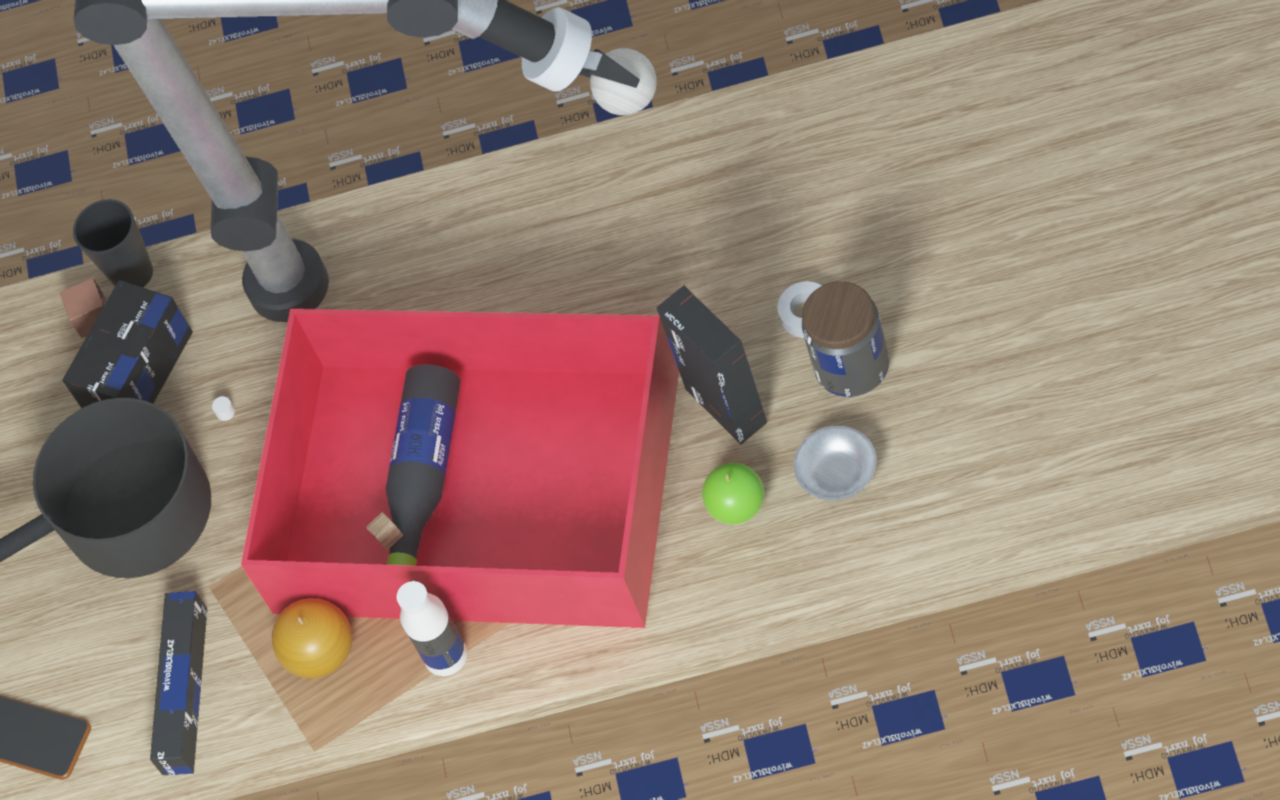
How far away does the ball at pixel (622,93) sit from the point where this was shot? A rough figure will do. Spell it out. Three hundred forty-one centimetres.
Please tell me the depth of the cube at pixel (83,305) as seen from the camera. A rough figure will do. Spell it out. Three hundred seventy-seven centimetres.
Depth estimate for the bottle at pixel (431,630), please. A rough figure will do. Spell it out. Three hundred forty-two centimetres.
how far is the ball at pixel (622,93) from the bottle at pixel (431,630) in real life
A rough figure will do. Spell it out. Fifty-seven centimetres.
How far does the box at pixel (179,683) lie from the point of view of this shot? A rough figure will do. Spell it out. Three hundred fifty-two centimetres.
